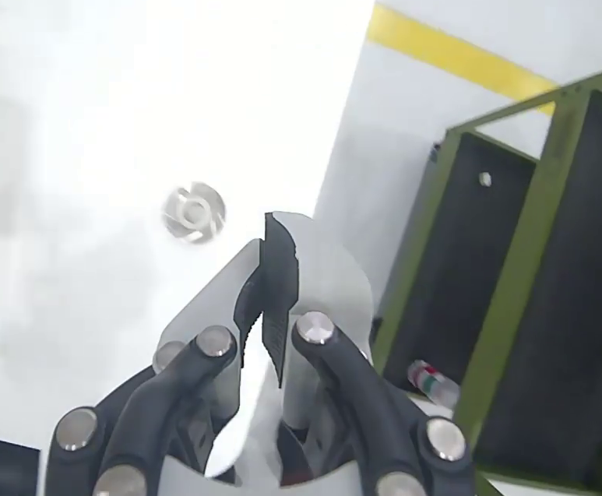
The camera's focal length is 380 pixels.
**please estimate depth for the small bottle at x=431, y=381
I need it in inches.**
34.5 in, roughly.

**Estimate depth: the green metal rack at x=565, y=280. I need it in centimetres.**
Roughly 64.1 cm.

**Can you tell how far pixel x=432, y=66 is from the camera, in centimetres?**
Depth: 103.6 cm.

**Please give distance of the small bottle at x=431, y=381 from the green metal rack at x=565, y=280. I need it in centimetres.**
About 37.4 cm.

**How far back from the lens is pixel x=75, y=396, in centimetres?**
Roughly 33.0 cm.

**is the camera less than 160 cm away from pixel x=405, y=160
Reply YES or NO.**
YES.

